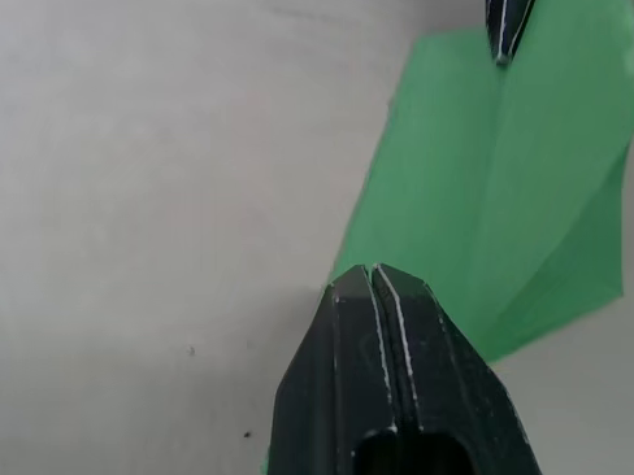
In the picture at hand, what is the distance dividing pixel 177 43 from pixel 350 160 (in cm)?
6.9

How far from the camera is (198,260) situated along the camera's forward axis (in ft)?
0.400

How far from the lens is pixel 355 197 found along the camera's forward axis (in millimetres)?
138

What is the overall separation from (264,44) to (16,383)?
0.396 feet

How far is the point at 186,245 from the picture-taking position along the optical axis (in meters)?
0.124

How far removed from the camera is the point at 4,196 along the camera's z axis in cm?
12.7

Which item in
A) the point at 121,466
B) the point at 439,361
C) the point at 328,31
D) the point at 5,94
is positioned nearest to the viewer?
the point at 439,361

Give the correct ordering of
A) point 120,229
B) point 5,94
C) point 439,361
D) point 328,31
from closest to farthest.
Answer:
point 439,361 < point 120,229 < point 5,94 < point 328,31

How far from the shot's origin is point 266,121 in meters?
0.149

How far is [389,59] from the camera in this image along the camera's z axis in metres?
0.170

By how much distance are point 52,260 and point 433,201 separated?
0.092 m

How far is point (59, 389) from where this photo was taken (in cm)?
10.3

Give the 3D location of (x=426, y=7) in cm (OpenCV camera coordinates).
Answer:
(4.1, -8.5, 18.9)

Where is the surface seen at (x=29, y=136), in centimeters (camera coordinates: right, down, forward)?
(-7.7, -2.7, 13.7)

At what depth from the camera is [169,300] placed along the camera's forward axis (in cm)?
11.6

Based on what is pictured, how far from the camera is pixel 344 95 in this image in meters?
0.159

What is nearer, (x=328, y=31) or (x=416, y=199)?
(x=416, y=199)

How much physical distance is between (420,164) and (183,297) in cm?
7.1

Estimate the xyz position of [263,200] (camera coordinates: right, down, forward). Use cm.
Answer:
(-1.4, -1.0, 13.4)

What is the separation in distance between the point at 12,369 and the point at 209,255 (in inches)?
1.85

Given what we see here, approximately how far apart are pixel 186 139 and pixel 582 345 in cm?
11.6

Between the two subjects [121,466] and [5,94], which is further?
[5,94]

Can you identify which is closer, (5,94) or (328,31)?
(5,94)
